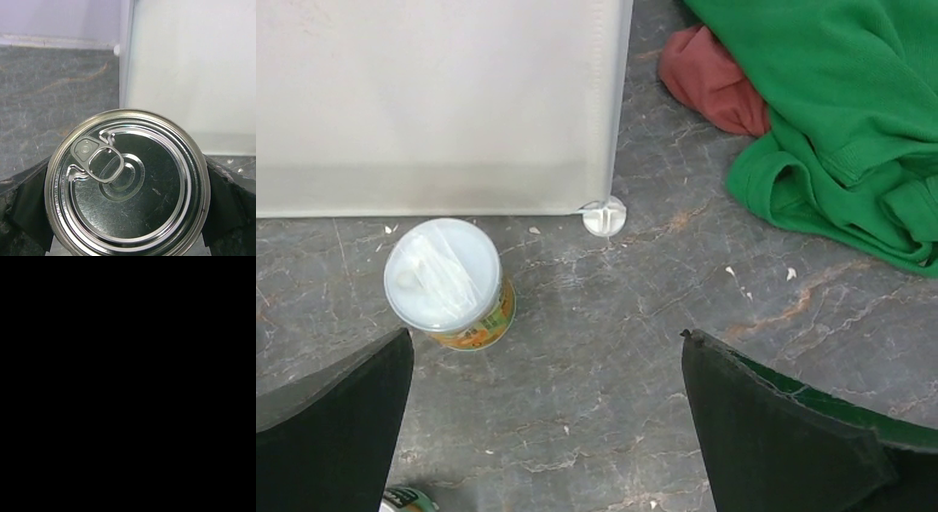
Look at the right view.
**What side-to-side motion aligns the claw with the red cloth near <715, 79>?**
Right 13.5 centimeters

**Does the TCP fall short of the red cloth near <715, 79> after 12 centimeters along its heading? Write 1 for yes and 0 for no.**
1

